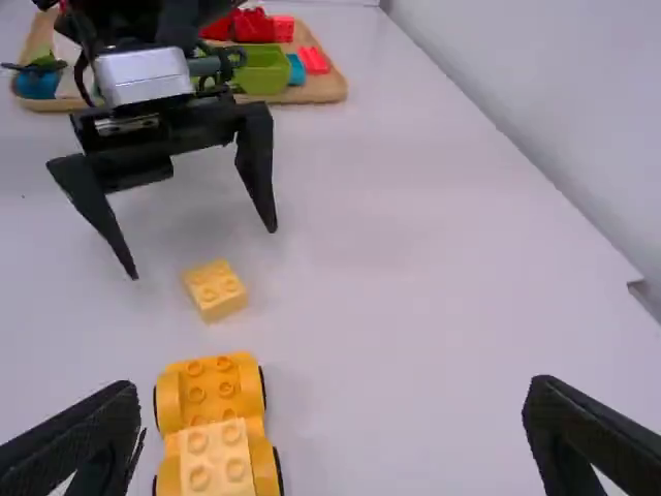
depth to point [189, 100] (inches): 10.2
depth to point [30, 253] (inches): 11.8
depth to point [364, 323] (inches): 11.8
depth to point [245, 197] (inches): 14.7
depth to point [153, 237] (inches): 12.9
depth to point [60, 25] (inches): 11.0
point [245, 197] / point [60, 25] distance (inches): 7.1
